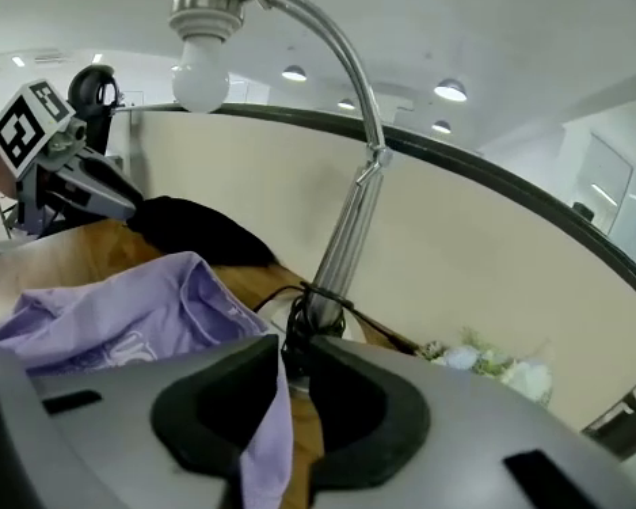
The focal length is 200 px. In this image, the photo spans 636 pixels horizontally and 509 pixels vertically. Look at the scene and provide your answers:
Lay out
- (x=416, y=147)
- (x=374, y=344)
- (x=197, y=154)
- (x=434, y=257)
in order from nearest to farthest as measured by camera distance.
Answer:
1. (x=416, y=147)
2. (x=434, y=257)
3. (x=374, y=344)
4. (x=197, y=154)

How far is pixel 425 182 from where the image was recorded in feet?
0.778

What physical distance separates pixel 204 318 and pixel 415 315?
301 mm

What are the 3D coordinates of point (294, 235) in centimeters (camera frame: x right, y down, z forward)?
(-4.1, -3.4, 35.9)

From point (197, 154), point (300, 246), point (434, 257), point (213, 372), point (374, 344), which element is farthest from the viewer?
point (197, 154)

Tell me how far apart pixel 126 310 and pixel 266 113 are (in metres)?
0.376

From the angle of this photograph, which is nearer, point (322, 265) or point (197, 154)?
point (322, 265)

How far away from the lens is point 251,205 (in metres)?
0.386

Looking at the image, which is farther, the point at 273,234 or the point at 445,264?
the point at 273,234

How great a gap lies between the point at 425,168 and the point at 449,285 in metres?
0.159

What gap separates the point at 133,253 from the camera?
0.985 ft

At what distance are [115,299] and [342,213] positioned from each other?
290 millimetres

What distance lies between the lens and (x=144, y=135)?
556 mm

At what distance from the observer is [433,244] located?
0.257 metres

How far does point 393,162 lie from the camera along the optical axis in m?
0.247

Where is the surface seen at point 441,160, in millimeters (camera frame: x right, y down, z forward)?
(156, -112, 222)

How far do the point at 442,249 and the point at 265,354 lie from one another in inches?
10.04

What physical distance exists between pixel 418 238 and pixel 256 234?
29.5cm

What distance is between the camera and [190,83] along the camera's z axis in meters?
0.110

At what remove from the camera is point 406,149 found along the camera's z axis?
0.776 ft

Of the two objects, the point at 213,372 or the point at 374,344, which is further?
the point at 374,344

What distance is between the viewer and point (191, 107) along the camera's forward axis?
12.7 centimetres

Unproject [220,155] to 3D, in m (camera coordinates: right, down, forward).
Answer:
(-0.211, -0.215, 0.385)
